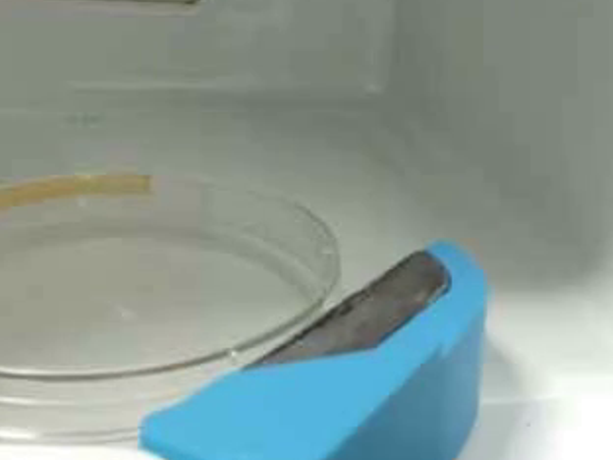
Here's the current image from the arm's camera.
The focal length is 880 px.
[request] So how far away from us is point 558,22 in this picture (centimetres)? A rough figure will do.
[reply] 24 cm
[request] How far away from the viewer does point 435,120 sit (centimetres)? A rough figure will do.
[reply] 34 cm
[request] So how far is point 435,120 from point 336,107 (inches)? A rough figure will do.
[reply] 2 in
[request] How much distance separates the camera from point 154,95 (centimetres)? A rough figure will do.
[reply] 37 cm
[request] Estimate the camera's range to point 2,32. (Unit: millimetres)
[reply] 363 mm
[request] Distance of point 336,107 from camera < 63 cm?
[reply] Yes
